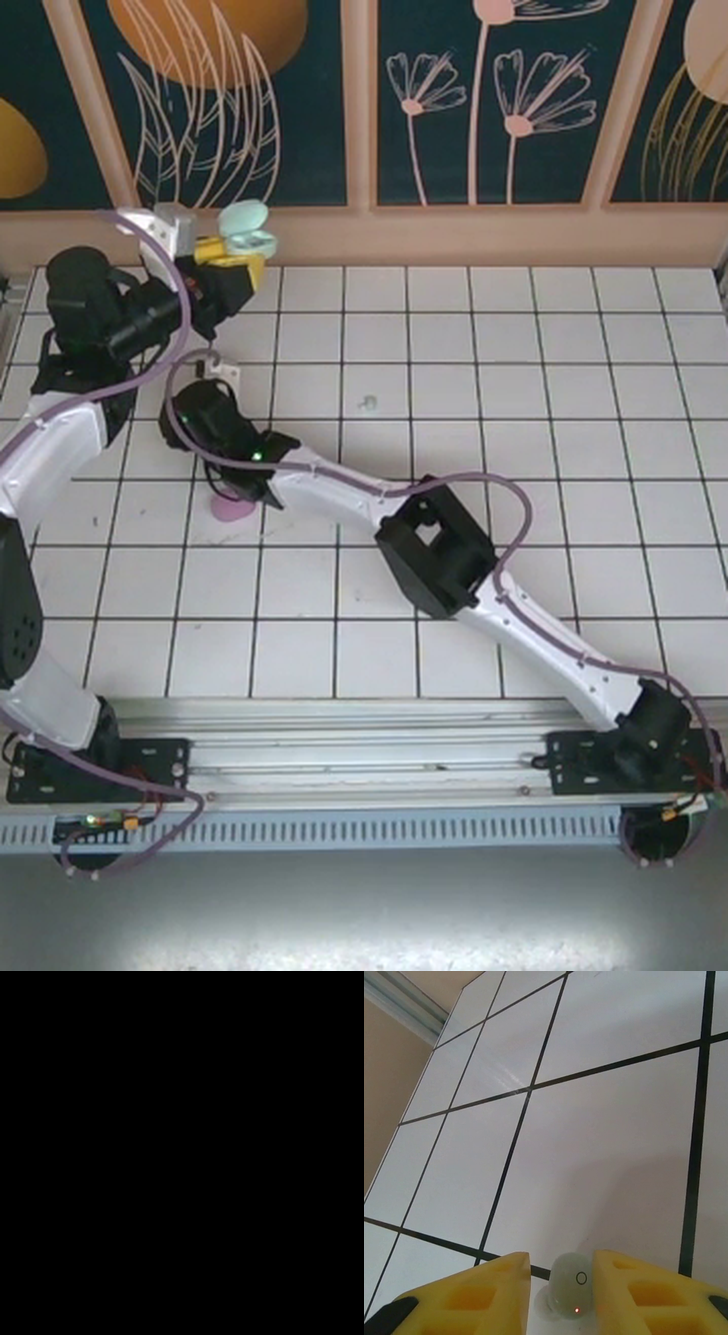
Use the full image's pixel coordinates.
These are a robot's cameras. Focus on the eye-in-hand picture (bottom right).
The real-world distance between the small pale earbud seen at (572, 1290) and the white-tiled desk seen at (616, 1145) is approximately 2.3 in.
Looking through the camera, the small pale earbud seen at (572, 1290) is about 3.8 in away.
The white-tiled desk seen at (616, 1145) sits 4.9 in from the camera.
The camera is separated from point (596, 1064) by 6.1 in.
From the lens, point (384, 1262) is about 8.5 in away.
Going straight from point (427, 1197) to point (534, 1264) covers 4.7 in.
